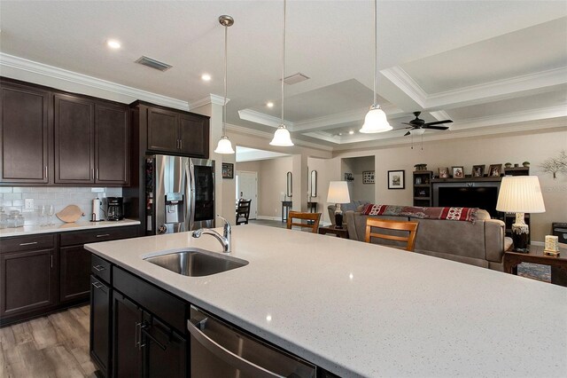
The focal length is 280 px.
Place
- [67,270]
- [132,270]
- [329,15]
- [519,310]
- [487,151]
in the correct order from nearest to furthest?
[519,310] < [132,270] < [329,15] < [67,270] < [487,151]

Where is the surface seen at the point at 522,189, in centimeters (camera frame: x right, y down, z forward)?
(220, 0, 259)

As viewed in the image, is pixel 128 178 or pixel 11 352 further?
pixel 128 178

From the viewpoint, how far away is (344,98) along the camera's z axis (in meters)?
4.74

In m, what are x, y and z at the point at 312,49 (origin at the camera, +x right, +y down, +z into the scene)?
(0.27, -1.32, 2.67)

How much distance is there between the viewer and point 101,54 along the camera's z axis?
9.07ft

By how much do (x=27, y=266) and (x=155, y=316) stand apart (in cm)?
231

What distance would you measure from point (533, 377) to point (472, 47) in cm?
353

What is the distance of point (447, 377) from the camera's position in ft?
1.99

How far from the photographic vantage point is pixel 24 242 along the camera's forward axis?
2656 millimetres

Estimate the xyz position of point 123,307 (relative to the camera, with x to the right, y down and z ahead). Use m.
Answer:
(-0.88, 0.65, 1.56)

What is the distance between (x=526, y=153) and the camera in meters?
5.91

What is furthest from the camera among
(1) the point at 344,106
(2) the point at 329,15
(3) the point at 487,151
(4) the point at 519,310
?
(3) the point at 487,151

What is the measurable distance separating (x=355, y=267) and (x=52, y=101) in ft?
11.3

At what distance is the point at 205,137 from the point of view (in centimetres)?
411

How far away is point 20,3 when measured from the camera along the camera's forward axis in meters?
2.03

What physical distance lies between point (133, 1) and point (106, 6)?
231mm

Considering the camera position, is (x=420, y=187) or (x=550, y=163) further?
(x=420, y=187)

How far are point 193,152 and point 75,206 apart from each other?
1544mm

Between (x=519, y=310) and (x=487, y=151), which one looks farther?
(x=487, y=151)

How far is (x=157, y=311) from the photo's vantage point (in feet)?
4.20

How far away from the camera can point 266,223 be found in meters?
10.0

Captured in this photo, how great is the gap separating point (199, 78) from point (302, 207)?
4878 mm
